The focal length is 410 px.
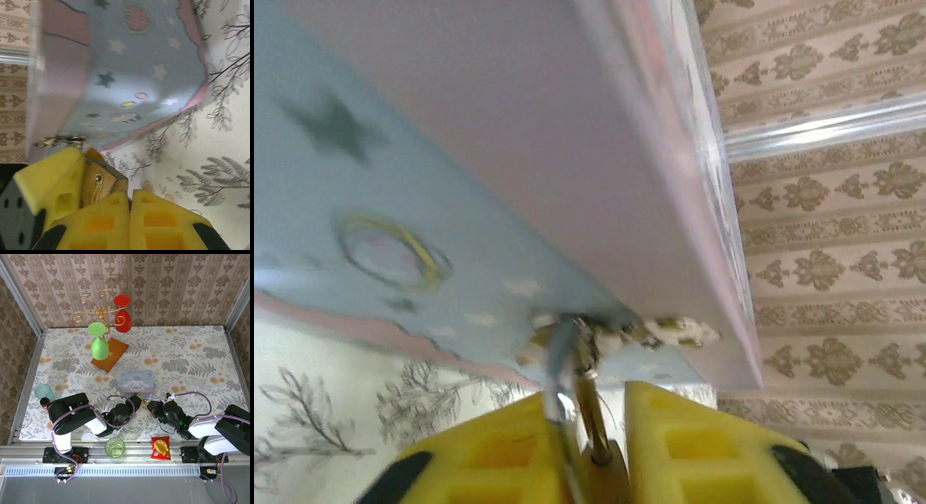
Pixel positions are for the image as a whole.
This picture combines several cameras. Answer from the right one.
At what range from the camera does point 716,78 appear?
65.5cm

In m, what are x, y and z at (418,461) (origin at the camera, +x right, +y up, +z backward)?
(-0.026, -0.032, -0.062)

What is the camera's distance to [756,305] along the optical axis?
2.148 ft

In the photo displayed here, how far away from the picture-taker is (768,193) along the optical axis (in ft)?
2.379

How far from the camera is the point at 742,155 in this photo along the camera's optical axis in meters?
0.763

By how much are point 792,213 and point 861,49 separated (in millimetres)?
253

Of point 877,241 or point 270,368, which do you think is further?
point 877,241

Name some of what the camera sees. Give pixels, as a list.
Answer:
- key (559, 370)

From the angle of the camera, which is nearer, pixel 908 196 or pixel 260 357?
pixel 260 357

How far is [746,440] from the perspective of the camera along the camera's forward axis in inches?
2.54

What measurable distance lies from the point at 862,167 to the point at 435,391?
0.769 m

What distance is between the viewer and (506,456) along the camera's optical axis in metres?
0.072

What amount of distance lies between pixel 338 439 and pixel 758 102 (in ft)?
2.475

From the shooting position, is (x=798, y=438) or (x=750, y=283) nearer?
(x=798, y=438)

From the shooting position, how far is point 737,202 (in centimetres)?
74.3

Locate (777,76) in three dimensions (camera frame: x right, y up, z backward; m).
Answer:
(0.295, 0.275, -0.639)

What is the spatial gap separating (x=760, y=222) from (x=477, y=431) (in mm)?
717

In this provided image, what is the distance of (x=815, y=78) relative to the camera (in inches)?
24.96
